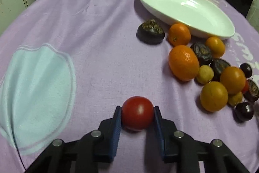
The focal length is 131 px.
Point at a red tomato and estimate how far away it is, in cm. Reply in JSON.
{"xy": [137, 113], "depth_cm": 10.6}
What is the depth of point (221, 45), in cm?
18.7
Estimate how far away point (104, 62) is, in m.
0.160
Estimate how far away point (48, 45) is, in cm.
16.5
